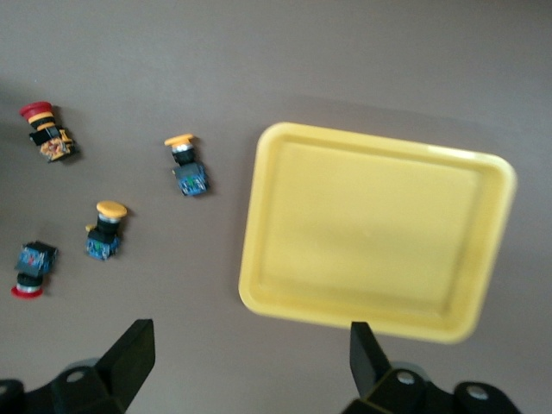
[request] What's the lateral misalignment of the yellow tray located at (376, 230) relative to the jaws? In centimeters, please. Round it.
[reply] right 15 cm
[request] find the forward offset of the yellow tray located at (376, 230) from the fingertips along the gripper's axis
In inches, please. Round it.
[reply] 12 in
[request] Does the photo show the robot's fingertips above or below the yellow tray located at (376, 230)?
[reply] below
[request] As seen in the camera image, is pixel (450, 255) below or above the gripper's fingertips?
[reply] above
